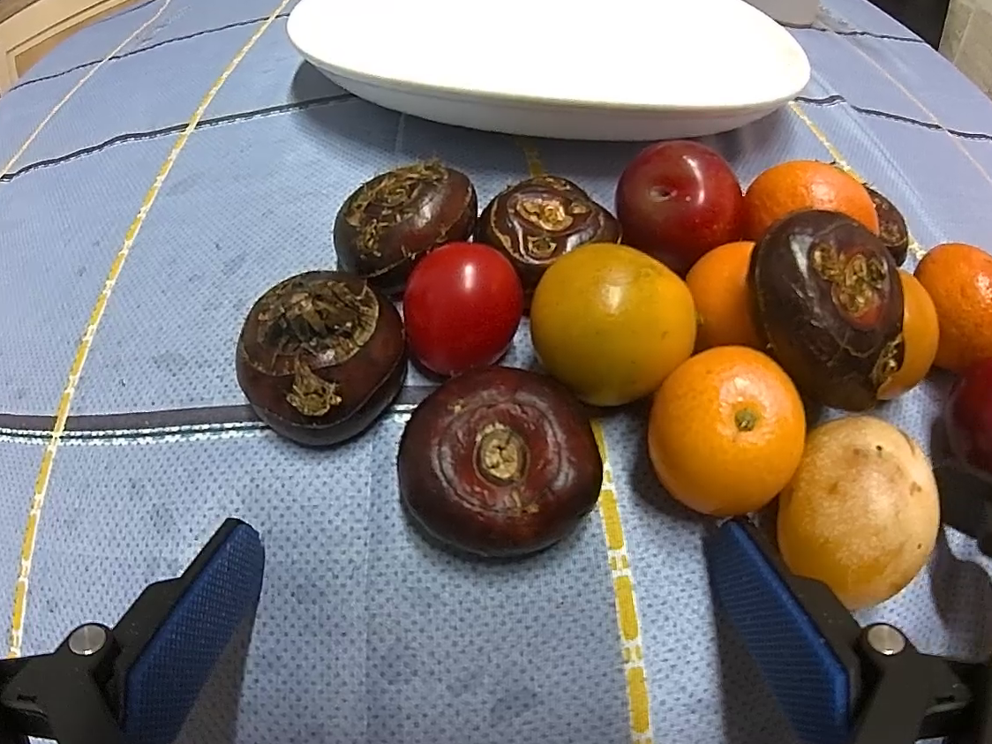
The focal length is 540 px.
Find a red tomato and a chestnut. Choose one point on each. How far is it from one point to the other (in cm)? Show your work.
Red tomato: pixel (461, 293), depth ≈ 12.0 cm
Chestnut: pixel (500, 461), depth ≈ 10.3 cm
Offset in the image plane ≈ 3.6 cm
Depth offset = 12.0 - 10.3 = 1.7 cm
Total distance = sqrt(offset in the image plane^2 + depth offset^2) = sqrt(3.6^2 + 1.7^2) = 4.0 cm
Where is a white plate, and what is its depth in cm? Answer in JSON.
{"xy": [529, 42], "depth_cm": 24.7}
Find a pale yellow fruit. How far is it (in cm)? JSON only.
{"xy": [858, 512], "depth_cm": 8.6}
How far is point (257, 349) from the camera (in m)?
0.118
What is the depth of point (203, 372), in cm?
13.9
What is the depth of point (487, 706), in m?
0.094
